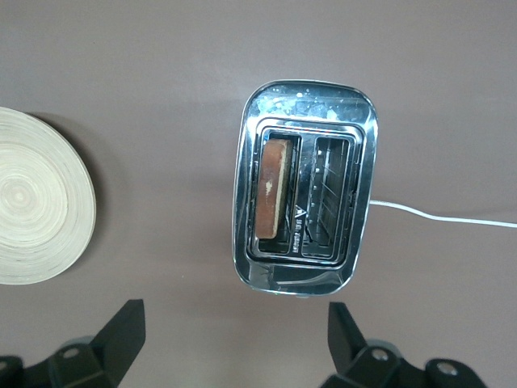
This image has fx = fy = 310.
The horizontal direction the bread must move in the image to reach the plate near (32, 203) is left.
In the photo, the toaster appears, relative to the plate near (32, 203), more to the right.
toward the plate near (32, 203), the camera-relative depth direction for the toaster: farther
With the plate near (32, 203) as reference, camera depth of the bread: closer.
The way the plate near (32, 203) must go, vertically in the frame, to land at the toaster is up.
